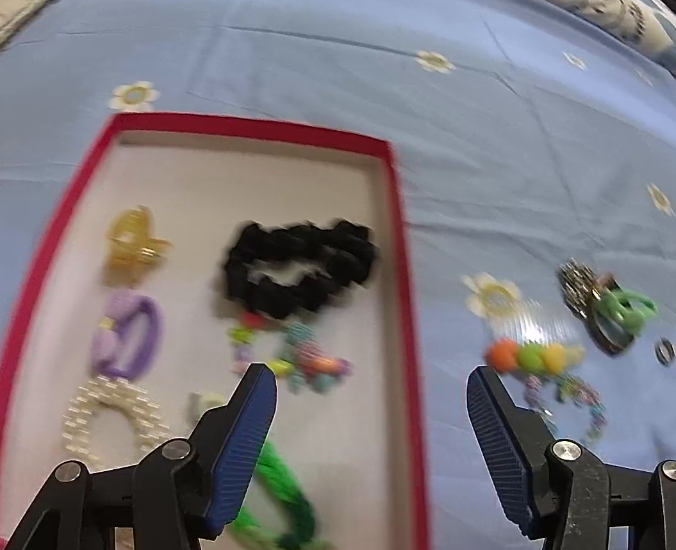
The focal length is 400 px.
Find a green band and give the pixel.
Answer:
[286, 501]

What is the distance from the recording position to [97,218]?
0.229 meters

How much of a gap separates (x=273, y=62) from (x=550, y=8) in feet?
2.296

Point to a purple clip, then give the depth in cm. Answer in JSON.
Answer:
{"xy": [127, 332], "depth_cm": 18.8}

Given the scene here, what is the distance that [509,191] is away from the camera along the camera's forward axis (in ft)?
1.019

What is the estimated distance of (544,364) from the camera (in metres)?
0.216

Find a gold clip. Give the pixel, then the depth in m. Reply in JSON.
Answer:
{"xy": [132, 238], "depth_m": 0.196}

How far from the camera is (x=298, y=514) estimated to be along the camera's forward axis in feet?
0.511

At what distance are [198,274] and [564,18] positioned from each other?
0.901 metres

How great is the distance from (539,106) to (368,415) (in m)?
0.411

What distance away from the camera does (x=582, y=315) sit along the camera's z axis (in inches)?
10.12

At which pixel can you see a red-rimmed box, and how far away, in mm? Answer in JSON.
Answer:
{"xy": [408, 299], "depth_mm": 210}

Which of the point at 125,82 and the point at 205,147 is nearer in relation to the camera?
the point at 205,147

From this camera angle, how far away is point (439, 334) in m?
0.231

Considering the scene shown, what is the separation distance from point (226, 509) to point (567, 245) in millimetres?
319

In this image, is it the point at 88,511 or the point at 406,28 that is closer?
the point at 88,511

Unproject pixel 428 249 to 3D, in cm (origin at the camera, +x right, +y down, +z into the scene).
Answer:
(6.1, -1.8, 26.5)

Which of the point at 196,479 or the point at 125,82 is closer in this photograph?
the point at 196,479

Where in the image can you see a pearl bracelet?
(108, 420)

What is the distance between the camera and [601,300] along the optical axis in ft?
0.833

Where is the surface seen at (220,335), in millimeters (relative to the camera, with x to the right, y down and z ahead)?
(-64, 33, 207)

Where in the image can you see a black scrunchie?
(299,268)

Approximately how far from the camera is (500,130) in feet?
1.161
